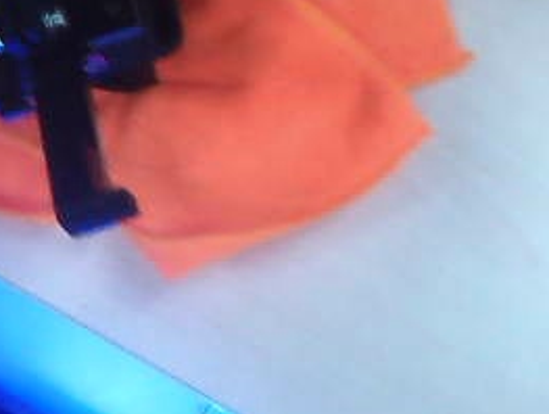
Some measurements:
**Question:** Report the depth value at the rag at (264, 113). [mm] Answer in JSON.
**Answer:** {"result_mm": 337}

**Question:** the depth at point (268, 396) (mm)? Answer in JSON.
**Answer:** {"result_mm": 340}

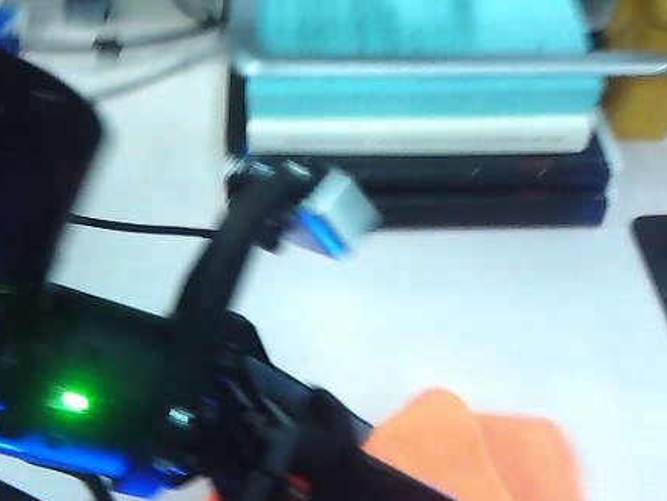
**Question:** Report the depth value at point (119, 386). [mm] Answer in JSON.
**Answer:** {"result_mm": 214}

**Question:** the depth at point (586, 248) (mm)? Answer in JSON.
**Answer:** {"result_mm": 538}

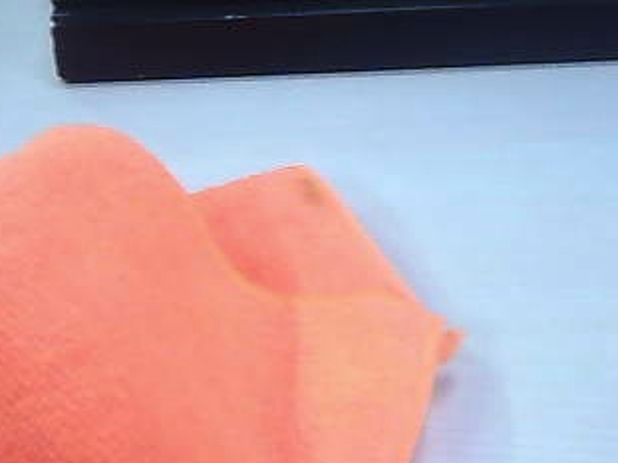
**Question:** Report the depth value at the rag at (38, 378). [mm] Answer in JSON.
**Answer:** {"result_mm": 183}

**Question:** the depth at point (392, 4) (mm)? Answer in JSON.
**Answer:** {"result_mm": 368}

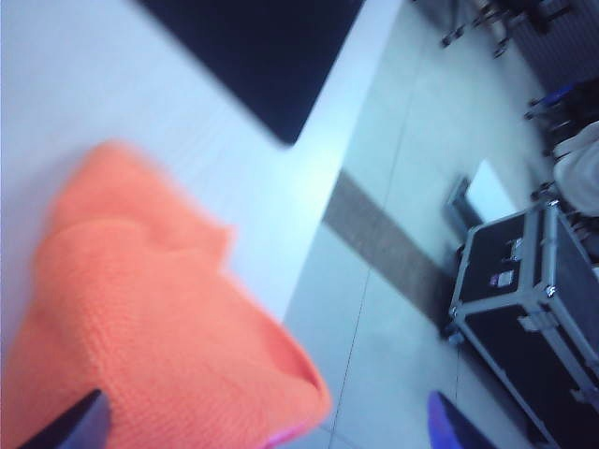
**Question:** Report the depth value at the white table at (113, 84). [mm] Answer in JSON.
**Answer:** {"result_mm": 250}

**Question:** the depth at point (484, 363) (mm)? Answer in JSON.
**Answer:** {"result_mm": 1949}

